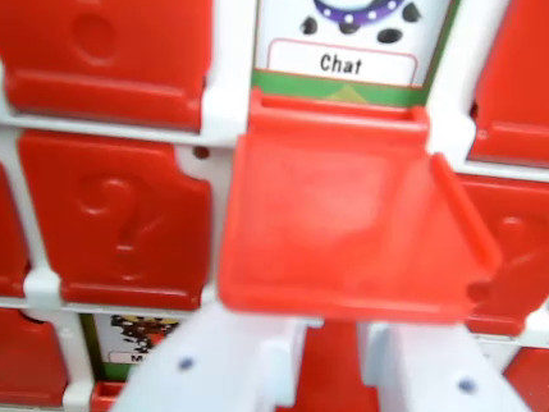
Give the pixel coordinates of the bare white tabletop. The camera can't see the bare white tabletop from here.
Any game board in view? Yes
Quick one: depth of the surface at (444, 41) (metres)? 0.058 meters
